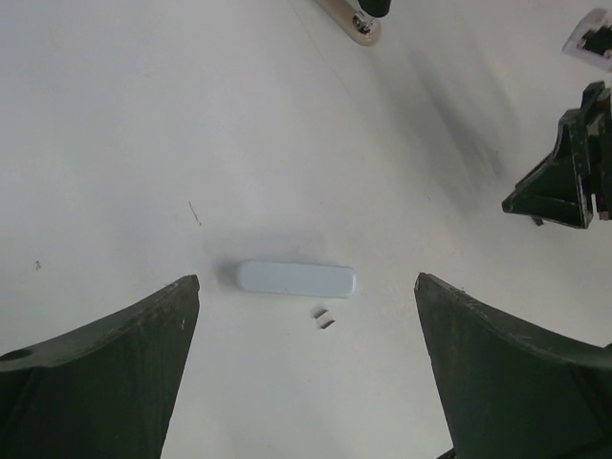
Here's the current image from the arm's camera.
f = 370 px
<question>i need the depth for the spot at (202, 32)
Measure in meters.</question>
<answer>0.368</answer>
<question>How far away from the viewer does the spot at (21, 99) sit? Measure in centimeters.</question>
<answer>32.7</answer>
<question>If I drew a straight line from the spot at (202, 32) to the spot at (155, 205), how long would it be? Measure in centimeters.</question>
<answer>18.0</answer>
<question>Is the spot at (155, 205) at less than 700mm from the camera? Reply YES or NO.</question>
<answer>YES</answer>
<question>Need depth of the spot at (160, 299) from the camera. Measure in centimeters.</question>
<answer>11.7</answer>
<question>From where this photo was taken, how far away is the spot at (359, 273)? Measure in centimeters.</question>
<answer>36.9</answer>
